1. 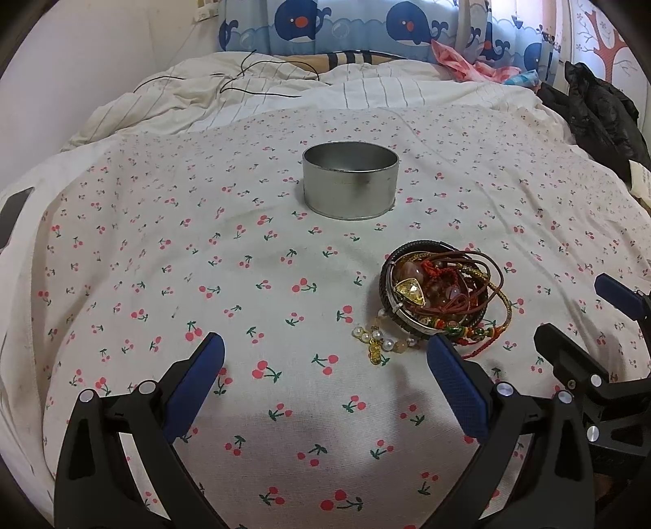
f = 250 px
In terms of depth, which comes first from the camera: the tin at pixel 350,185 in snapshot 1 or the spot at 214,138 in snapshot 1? I'd say the tin at pixel 350,185 in snapshot 1.
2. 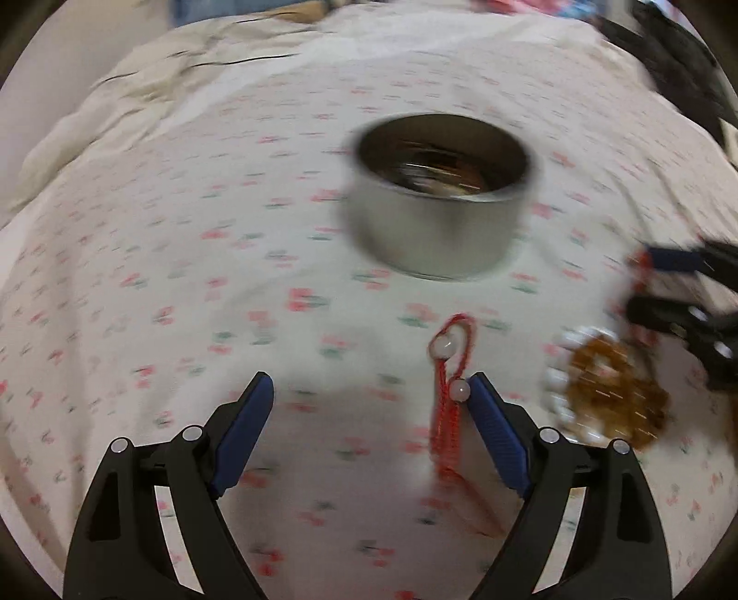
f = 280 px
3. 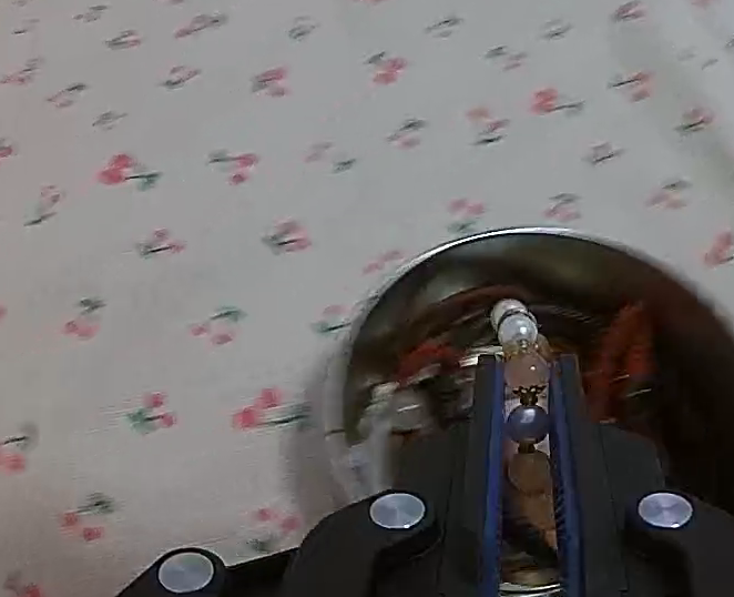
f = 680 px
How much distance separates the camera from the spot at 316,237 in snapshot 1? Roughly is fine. The spot at 316,237 in snapshot 1 sits about 22 cm away.
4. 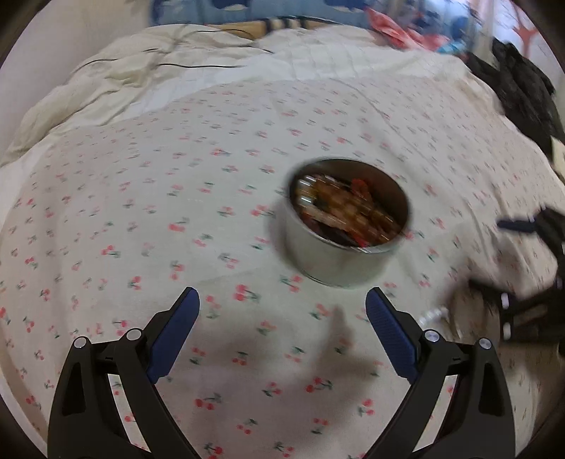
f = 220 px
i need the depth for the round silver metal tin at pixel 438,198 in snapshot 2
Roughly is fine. It's 10 cm away.
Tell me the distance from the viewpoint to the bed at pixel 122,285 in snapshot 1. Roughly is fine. 20 cm, roughly.
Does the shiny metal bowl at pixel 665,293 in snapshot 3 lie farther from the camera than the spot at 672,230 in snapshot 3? No.
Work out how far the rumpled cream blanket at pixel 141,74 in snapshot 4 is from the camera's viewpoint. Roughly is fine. Its depth is about 40 cm.
